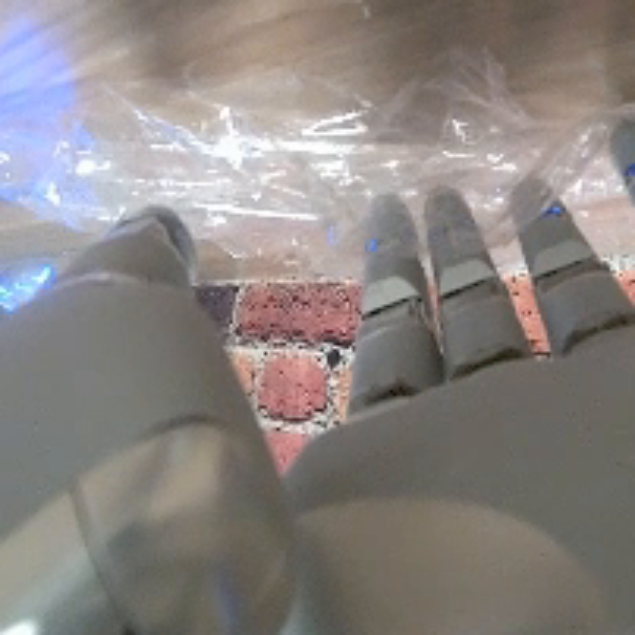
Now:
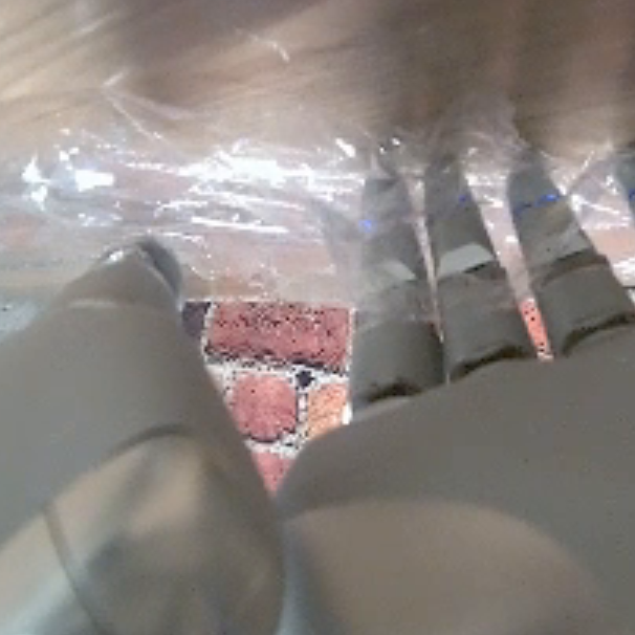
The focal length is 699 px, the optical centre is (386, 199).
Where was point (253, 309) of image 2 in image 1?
[282, 291]
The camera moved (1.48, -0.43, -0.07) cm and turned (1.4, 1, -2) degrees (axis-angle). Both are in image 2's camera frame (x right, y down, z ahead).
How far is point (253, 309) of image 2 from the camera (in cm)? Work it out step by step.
In image 1: (282, 291)
Lens distortion: small, but non-square pixels can throw off triangulation
Estimated depth ≈ 72.6 cm
